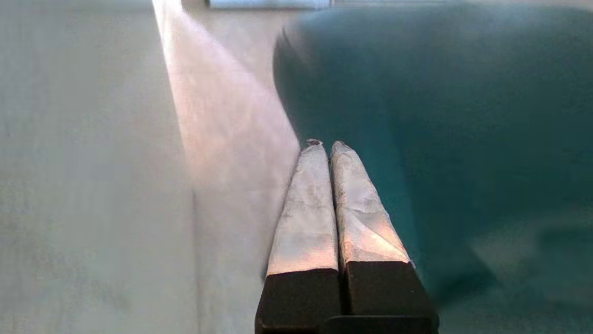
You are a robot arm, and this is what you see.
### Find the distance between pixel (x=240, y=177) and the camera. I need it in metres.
Maybe 1.015 m.

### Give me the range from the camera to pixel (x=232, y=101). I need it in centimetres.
Roughly 126.6 cm from the viewpoint.

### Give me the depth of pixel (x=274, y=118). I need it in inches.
47.5 in or so.

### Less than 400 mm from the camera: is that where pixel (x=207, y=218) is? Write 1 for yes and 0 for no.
0

